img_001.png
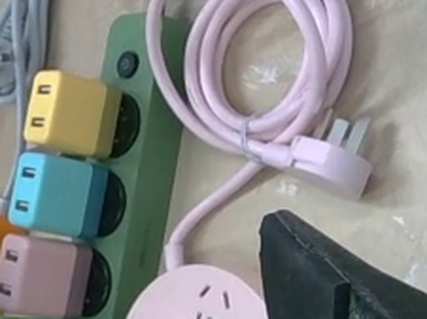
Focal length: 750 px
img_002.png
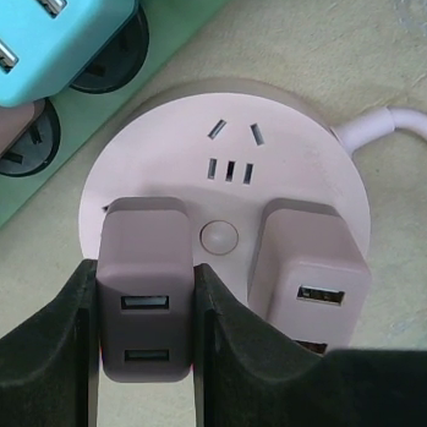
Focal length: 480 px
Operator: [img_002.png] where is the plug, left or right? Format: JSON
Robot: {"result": "left"}
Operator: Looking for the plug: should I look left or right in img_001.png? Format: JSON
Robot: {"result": "left"}
